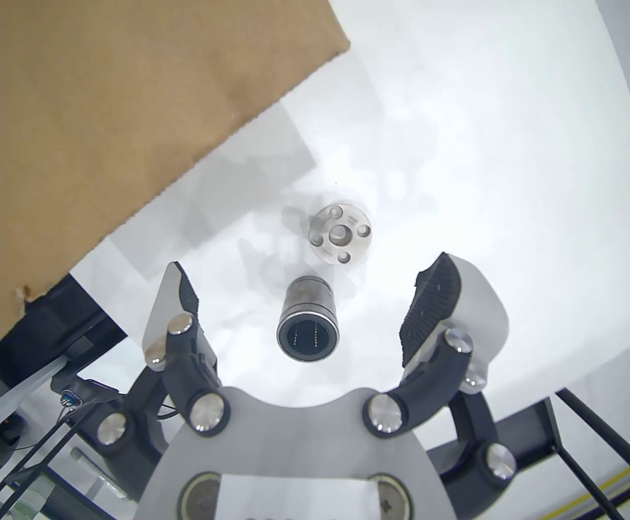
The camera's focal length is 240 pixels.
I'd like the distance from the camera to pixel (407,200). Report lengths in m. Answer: 0.219
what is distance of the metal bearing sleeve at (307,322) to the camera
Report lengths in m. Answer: 0.206
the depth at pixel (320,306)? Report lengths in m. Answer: 0.200
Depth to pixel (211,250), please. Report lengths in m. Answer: 0.251
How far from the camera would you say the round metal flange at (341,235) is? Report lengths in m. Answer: 0.226
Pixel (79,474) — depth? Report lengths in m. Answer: 1.183
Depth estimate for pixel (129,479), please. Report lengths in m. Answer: 0.069
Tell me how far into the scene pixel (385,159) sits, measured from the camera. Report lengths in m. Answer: 0.209
